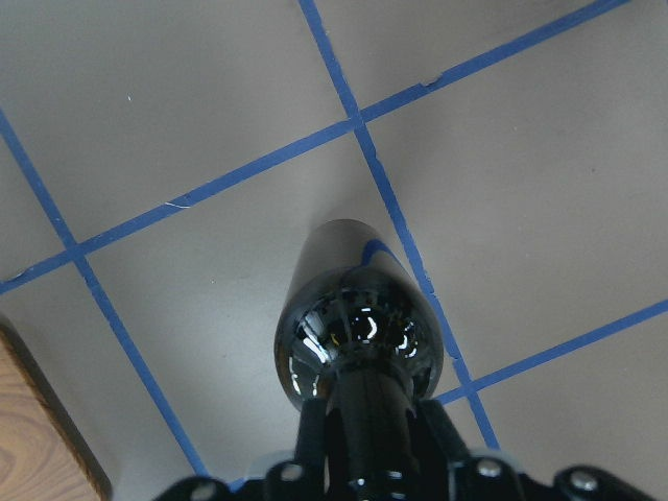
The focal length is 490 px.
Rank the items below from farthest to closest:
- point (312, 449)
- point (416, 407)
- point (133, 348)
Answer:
point (133, 348) > point (416, 407) > point (312, 449)

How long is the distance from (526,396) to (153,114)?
37.6 centimetres

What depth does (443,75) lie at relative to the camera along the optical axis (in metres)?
0.356

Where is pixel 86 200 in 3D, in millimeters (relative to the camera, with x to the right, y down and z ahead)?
(-191, -38, 371)

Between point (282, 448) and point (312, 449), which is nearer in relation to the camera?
point (312, 449)

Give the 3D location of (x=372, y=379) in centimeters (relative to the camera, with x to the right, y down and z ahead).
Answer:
(1.2, 4.3, 16.1)

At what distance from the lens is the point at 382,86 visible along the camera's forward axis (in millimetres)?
357

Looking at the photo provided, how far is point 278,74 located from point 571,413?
0.369 m

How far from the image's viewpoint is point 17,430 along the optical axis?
0.409m

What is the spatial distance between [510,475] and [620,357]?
35.9cm

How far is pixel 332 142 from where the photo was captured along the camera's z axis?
0.365m

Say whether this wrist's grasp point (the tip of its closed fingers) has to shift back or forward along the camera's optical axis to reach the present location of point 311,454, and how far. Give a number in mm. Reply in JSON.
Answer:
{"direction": "back", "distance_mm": 37}

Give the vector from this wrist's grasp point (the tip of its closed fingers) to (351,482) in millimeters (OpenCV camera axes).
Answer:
(-8, -1, -42)

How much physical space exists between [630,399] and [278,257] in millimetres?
324

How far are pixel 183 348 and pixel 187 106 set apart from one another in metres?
0.191

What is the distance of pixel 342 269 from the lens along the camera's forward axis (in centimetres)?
21.6

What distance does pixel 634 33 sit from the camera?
0.352 m

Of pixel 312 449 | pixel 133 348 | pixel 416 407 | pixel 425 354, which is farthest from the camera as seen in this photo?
pixel 133 348

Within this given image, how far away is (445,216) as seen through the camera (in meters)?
0.378

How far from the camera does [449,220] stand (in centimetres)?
37.9

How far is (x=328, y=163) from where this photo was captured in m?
0.368

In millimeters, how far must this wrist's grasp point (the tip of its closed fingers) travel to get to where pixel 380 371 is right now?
18

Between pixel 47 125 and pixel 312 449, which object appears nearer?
pixel 312 449

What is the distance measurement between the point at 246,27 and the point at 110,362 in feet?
0.935

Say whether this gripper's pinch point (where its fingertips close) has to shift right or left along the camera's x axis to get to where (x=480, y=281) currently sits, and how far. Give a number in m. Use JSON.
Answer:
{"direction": "right", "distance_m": 0.104}

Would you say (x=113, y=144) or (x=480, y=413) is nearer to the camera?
(x=113, y=144)

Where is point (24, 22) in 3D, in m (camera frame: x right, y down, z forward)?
(-0.223, -0.163, 0.344)
